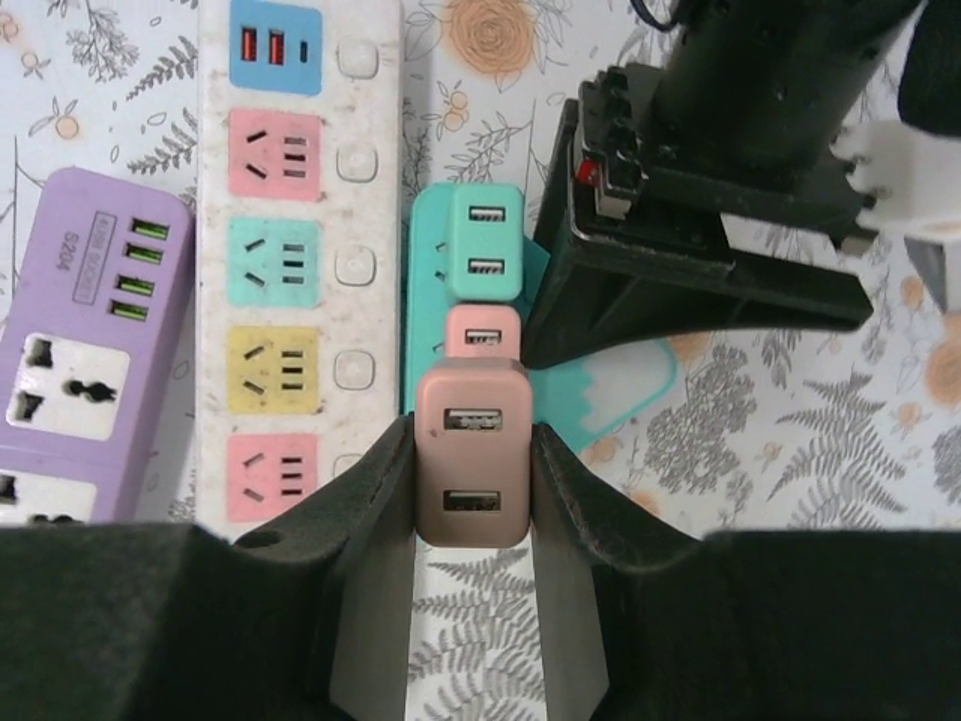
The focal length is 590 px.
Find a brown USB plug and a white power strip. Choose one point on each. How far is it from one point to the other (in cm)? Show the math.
Brown USB plug: pixel (475, 401), depth ≈ 12.8 cm
White power strip: pixel (298, 209), depth ≈ 23.1 cm
Difference in the image plane ≈ 9.8 cm
Depth difference = 23.1 - 12.8 = 10.3 cm
Total distance = √(difference in the image plane² + depth difference²) = √(9.8² + 10.3²) = 14.2 cm
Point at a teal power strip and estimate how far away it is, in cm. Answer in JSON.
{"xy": [586, 397], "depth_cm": 26.1}
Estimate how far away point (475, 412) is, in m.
0.128
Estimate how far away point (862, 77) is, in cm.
16.0
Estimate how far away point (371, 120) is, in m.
0.238
